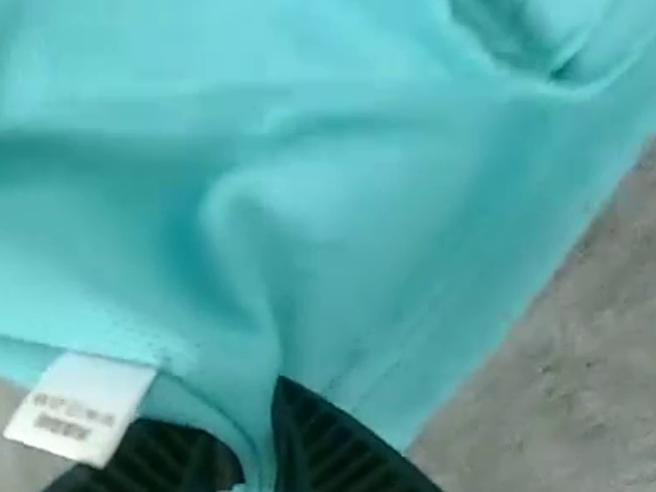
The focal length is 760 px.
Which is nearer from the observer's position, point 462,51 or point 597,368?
point 462,51

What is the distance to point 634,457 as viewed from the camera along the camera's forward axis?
0.189 m

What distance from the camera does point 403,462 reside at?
4.15 inches

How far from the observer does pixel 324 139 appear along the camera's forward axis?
0.148 m

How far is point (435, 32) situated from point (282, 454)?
0.082 metres

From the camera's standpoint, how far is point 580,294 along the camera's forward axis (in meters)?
0.171

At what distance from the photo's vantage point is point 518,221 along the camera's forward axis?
0.520 feet

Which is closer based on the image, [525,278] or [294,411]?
[294,411]

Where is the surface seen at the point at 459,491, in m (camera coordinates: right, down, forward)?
(0.033, 0.062, 0.193)

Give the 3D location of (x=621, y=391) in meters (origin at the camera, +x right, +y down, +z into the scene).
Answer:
(0.069, 0.035, 0.182)

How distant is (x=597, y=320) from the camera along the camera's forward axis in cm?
17.4

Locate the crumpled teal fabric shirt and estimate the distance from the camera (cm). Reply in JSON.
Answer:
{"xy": [262, 115], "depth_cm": 14.8}

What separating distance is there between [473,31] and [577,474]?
113 mm

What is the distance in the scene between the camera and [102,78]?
14.5cm

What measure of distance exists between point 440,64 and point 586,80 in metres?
0.028

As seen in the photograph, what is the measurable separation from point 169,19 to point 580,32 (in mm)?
77

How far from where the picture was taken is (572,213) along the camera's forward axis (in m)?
0.158

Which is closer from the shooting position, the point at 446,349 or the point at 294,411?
the point at 294,411
